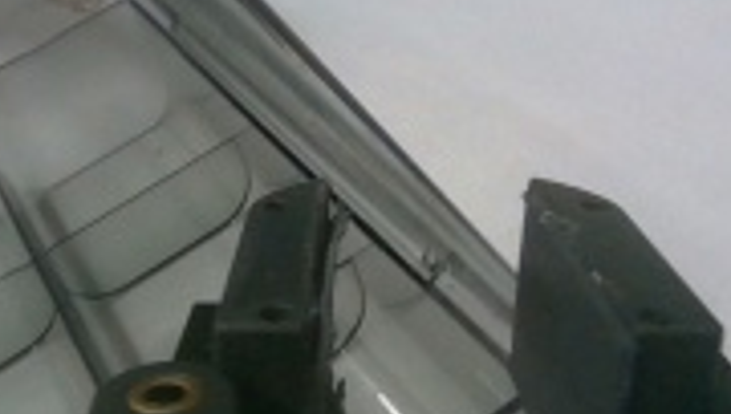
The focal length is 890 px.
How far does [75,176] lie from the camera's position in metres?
0.276

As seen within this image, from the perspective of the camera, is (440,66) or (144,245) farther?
(440,66)

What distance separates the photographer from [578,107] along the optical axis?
246 mm

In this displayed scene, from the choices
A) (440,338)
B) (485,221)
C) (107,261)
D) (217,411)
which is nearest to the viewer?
(217,411)

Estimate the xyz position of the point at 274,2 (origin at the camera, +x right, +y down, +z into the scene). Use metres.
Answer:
(-0.034, -0.075, 0.325)

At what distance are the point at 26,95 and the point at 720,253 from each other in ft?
0.628

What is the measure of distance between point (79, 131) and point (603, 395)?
0.751 feet

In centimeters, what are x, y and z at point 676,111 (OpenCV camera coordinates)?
(8.2, -2.5, 23.6)

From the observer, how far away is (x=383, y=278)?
0.218 m

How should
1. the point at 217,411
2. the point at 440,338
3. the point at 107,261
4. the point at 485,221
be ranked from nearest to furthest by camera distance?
the point at 217,411 < the point at 440,338 < the point at 485,221 < the point at 107,261

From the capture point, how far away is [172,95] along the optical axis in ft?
0.950

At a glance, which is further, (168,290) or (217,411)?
(168,290)

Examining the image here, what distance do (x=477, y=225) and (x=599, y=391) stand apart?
147 mm

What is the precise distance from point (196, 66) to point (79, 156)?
7.3cm

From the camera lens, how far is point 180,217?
25.1cm

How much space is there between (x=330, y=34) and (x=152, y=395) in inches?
9.45

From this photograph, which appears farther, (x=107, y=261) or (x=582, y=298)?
(x=107, y=261)

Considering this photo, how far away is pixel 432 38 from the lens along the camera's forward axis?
0.936 ft

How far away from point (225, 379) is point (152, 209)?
192mm

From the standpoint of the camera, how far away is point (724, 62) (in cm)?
24.5

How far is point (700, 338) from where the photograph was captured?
2.88 inches

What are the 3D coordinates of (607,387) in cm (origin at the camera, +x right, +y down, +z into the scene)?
(2.1, 1.5, 7.6)

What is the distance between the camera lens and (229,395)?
0.070 metres
